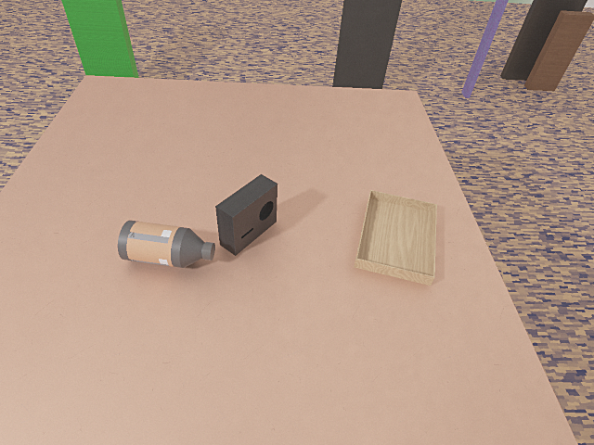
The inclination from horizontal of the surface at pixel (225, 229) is 90 deg.
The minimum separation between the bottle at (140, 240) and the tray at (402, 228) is 0.239 metres.
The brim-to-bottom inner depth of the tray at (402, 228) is 0.021 metres.
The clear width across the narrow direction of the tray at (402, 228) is 0.129 metres.
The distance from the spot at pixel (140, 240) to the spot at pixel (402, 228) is 0.470 metres.
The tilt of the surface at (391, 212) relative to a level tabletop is 0 deg.
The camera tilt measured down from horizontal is 46 deg.
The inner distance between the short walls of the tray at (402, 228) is 0.184 metres.
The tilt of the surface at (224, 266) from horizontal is 0 deg.
